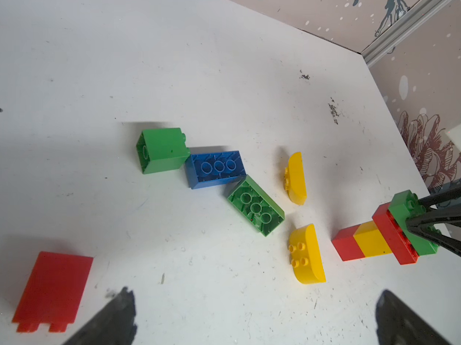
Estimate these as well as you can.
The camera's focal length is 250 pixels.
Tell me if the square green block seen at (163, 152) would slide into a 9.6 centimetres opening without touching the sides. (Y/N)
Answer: Y
